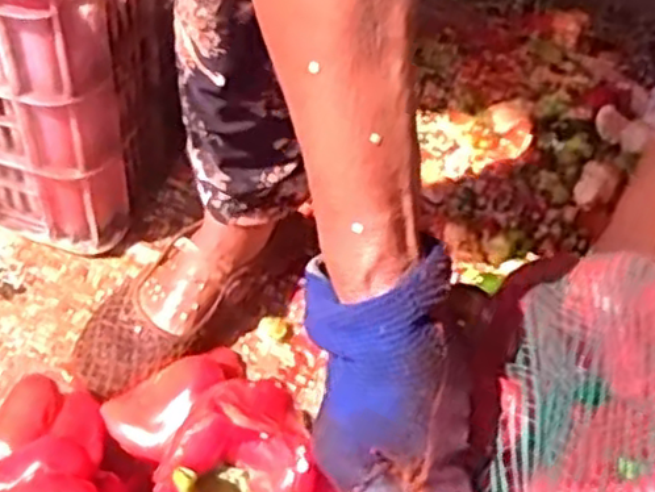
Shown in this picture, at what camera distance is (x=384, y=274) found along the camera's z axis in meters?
0.343

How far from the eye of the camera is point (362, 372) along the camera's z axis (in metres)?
0.356

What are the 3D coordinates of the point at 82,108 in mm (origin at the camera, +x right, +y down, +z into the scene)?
(-190, -107, 630)

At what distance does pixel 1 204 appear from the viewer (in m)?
0.737

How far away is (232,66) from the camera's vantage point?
0.493 metres

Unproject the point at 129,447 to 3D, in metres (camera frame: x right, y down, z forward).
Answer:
(-0.139, 0.142, 0.577)

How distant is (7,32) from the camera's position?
577 millimetres

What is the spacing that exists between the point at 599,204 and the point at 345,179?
0.528 meters

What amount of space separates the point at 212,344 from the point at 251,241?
0.292 ft

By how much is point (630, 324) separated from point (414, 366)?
0.117m

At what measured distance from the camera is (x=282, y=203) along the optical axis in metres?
0.642

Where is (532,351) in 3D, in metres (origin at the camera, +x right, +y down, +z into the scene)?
(0.090, 0.048, 0.415)

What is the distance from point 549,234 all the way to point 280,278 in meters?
0.245

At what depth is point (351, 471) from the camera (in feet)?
1.243

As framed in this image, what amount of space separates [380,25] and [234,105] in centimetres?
23.5

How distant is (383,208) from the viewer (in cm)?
33.6

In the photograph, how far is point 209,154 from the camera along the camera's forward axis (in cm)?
59.2
